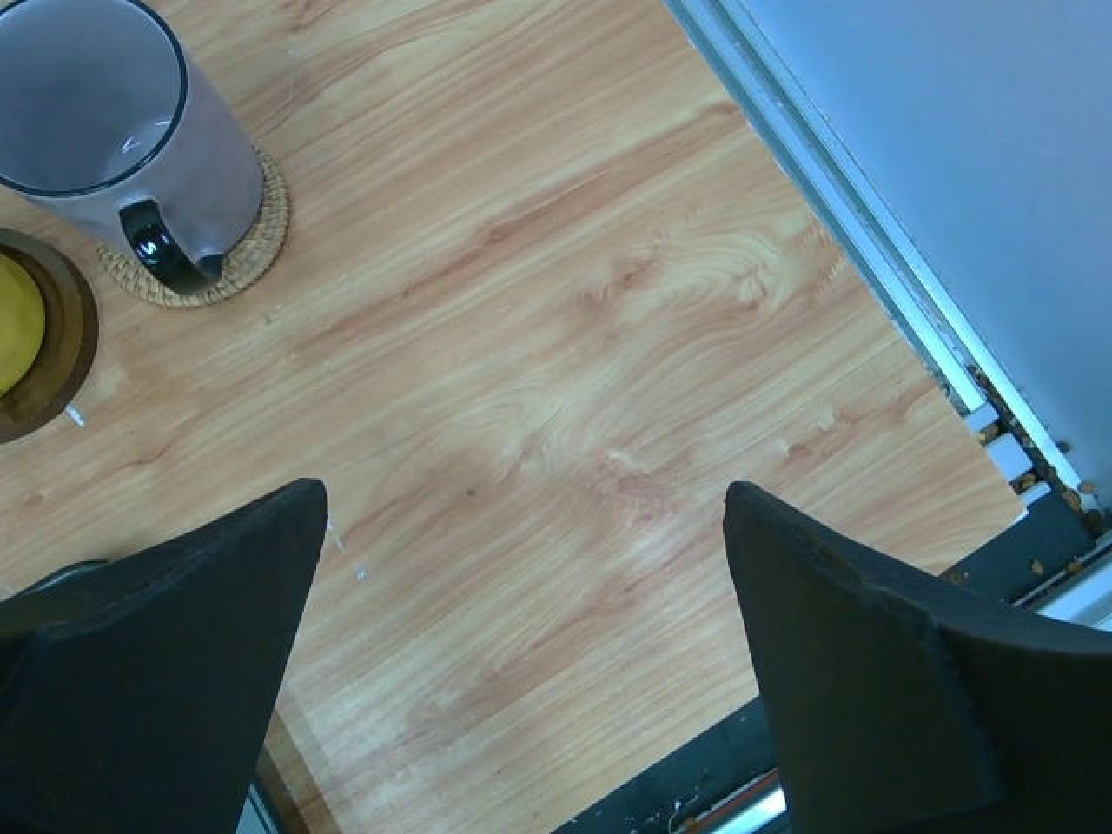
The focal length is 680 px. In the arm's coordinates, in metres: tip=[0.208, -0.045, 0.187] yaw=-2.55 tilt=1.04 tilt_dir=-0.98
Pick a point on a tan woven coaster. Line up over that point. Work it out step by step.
Tan woven coaster: pixel (252, 256)
Spot straight below the gripper: (536, 516)
Error right in the image ≈ -0.145 m
Error up in the image ≈ 0.129 m
Image right, in the arm's axes = (cos(yaw), sin(yaw)) = (cos(-2.55), sin(-2.55)) = (-0.830, -0.558)
Image up, in the arm's axes = (-sin(yaw), cos(yaw)) = (0.558, -0.830)
Move = error right × image right + error up × image up = -0.145 × (-0.830, -0.558) + 0.129 × (0.558, -0.830) = (0.192, -0.026) m
New position = tip + move = (0.208, -0.045) + (0.192, -0.026) = (0.400, -0.071) m
Length of the move = √(0.192² + (-0.026)²) = 0.194 m
Lined up already (within 0.02 m)? 0.194 ≥ 0.02, so no
